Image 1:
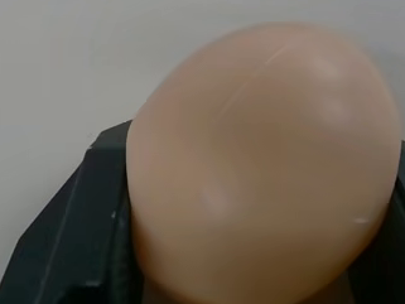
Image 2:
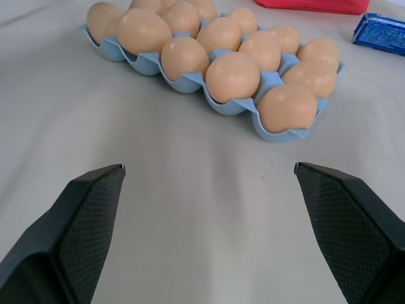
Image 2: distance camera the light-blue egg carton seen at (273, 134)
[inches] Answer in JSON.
{"value_in": 7.3}

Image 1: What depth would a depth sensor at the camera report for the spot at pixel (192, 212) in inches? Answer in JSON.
{"value_in": 2.6}

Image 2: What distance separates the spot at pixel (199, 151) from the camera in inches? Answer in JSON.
{"value_in": 7.5}

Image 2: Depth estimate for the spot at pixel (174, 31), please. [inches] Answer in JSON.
{"value_in": 9.7}

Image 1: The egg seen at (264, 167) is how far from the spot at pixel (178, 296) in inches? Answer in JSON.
{"value_in": 0.9}

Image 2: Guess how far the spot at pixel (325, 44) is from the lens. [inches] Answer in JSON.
{"value_in": 9.5}

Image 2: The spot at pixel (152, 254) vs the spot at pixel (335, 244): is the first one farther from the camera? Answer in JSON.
{"value": true}

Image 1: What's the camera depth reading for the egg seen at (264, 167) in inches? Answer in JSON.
{"value_in": 2.5}

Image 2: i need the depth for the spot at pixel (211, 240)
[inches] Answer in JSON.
{"value_in": 5.7}

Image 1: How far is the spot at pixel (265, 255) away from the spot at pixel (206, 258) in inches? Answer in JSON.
{"value_in": 0.3}

